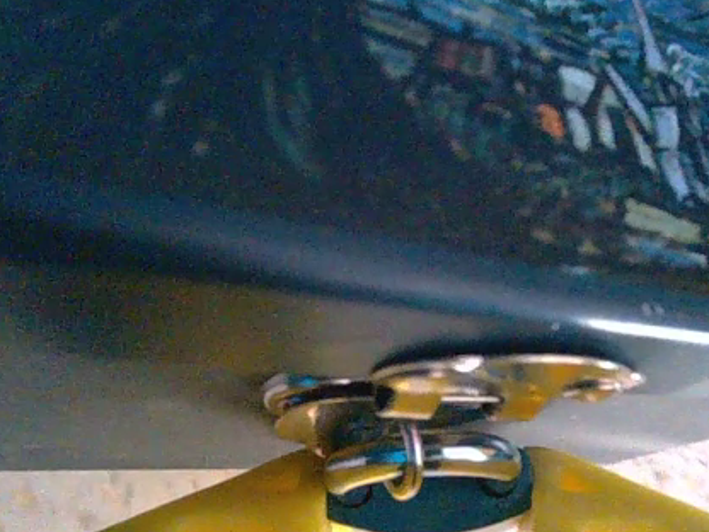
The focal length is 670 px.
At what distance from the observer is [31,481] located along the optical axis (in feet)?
0.364

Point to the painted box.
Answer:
(558, 57)

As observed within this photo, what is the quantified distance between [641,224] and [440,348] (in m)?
0.023

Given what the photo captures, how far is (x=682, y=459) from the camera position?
182mm

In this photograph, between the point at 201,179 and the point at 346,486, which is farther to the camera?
the point at 346,486

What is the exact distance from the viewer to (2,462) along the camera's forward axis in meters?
0.098

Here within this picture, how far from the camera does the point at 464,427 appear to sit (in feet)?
0.256

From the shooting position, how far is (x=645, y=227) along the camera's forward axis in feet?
0.204

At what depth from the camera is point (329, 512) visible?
0.254ft

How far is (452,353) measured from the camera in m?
0.061

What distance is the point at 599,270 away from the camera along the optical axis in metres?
0.058

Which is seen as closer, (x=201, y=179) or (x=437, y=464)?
(x=201, y=179)

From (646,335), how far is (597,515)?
0.023 m

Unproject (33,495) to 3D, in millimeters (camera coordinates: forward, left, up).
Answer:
(111, 50, -36)

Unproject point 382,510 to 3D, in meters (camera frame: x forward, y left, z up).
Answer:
(0.079, -0.003, -0.029)

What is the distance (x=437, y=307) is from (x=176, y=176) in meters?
0.022

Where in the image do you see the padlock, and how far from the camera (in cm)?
(425, 512), 7.9 cm

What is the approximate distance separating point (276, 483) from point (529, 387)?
0.033 metres

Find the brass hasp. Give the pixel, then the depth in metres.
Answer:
[464,387], 0.065 metres
